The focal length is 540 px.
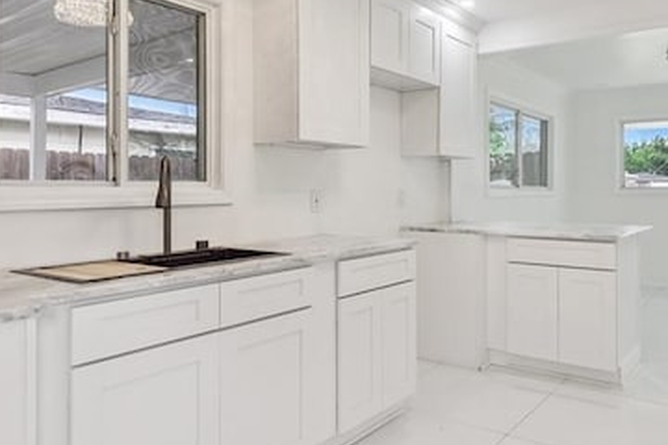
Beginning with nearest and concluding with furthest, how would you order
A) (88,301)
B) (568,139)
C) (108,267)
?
(88,301) → (108,267) → (568,139)

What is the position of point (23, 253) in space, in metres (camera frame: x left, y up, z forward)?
(1.09, -0.10, 2.14)

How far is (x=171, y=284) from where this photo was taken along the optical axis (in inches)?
71.6

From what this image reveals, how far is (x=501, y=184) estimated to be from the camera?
510 cm

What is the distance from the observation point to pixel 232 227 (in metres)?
2.78

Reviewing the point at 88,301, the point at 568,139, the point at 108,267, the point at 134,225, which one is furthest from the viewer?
the point at 568,139

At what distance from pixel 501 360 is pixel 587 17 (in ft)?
7.94

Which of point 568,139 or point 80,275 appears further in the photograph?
point 568,139

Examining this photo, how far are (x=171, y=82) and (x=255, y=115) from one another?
42 cm

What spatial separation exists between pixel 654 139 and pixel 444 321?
449 cm

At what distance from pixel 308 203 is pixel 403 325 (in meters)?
0.90

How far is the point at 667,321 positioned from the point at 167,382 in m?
4.42

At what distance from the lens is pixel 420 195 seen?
401cm

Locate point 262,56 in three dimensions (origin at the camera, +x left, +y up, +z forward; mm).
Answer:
(344, 841, 2770)

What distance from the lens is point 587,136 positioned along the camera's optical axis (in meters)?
6.60

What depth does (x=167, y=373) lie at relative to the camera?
182cm

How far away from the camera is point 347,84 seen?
2.91 meters

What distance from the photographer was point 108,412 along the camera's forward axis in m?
1.69

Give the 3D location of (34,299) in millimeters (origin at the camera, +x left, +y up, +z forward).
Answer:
(766, -196, 1561)

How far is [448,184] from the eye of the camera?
4.15 meters

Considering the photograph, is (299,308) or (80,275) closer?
(80,275)

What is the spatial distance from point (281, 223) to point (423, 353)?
1.52 metres

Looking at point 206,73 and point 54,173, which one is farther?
point 206,73
